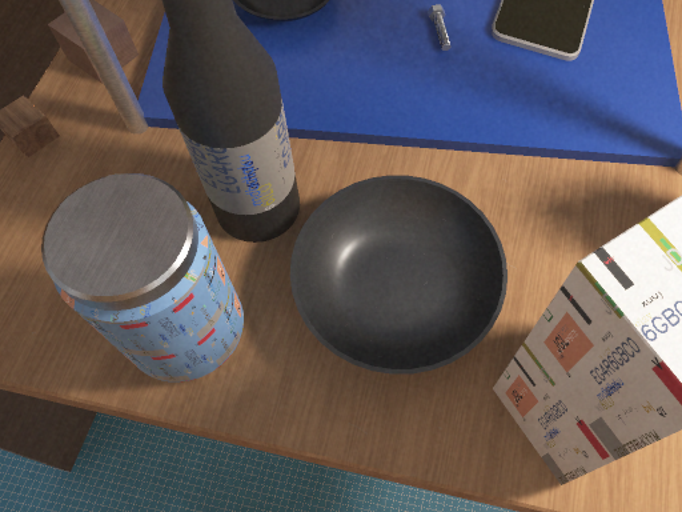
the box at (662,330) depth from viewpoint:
23 centimetres
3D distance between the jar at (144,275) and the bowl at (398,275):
19 centimetres
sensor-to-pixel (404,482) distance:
42 centimetres
